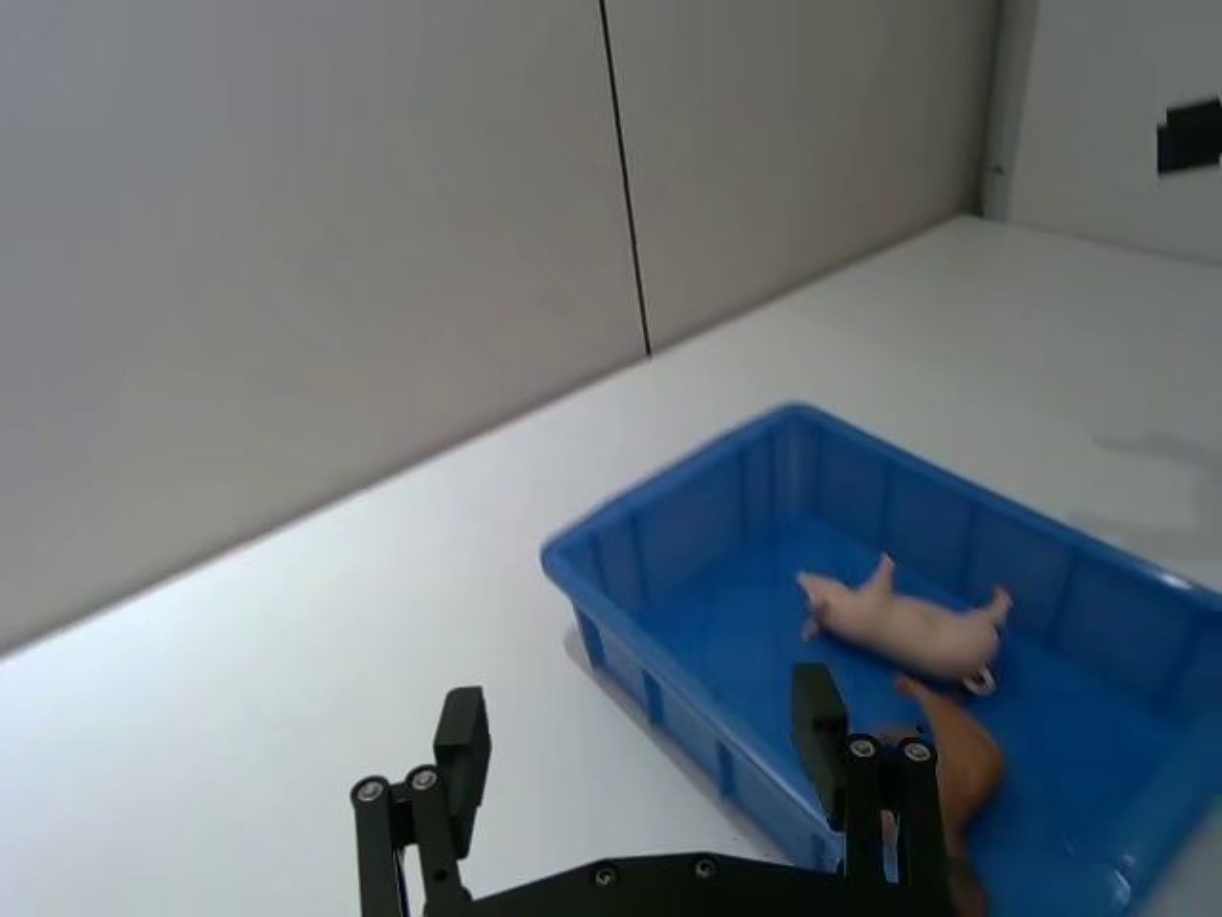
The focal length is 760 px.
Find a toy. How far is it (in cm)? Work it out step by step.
Location: (923, 635)
Endpoints: (803, 587), (997, 643)
Apparent size = √((997 - 803)² + (643 - 587)²) = 202 px
Actual size ≈ 8.8 cm
Distance = focal length · actual size / apparent size = 760 · 8.8 / 202 = 33.1 cm
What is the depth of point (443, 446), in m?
0.572
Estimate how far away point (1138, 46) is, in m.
0.621
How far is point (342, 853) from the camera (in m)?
0.319
